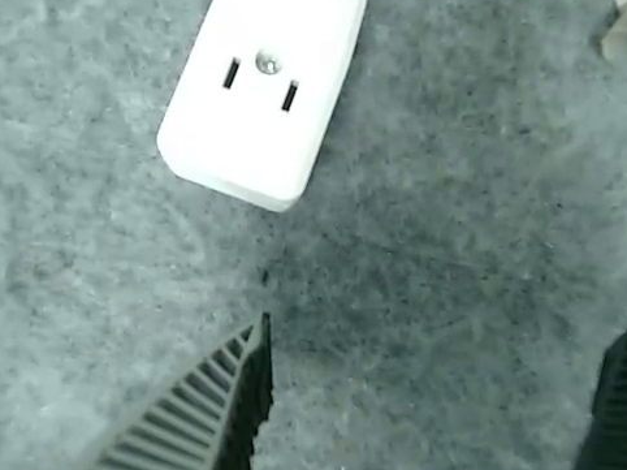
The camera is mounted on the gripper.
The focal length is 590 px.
Distance, the spot at column 476, row 455 to the spot at column 381, row 182 in centimetres? Tell me briefly.

About 6.9 centimeters.

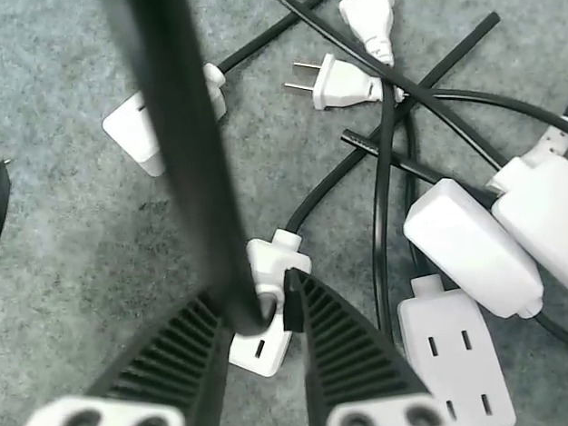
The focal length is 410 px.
Distance, the spot at column 363, row 44 to the small socket at column 265, row 343 in centimetres? Tell me briefly.

About 13.6 centimeters.

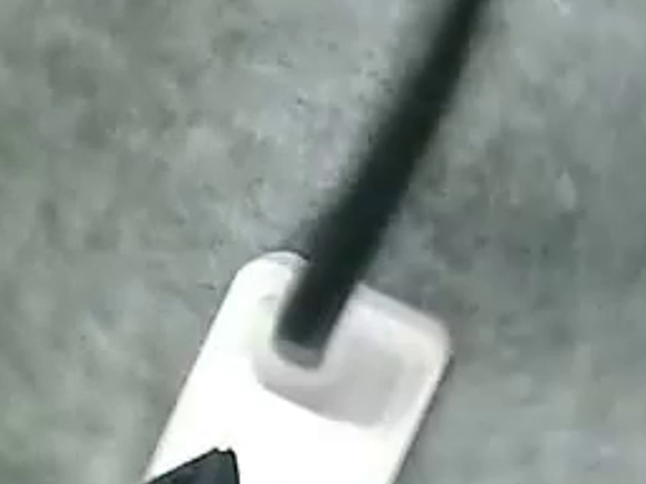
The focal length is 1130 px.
Distance, the spot at column 190, row 311 to the spot at column 364, row 281 in centimetres? Tell me briefly.

About 2.7 centimeters.

